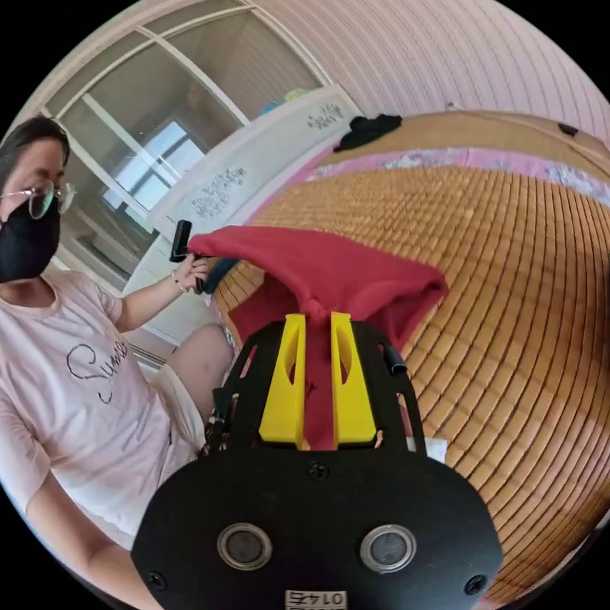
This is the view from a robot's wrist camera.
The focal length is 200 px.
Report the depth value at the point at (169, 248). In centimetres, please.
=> 114.1 centimetres
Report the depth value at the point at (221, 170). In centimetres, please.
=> 104.1 centimetres
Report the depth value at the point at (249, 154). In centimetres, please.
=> 107.3 centimetres
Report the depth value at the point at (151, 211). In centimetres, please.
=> 94.8 centimetres
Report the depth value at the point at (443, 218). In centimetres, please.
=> 34.7 centimetres
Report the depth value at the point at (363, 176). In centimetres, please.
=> 68.7 centimetres
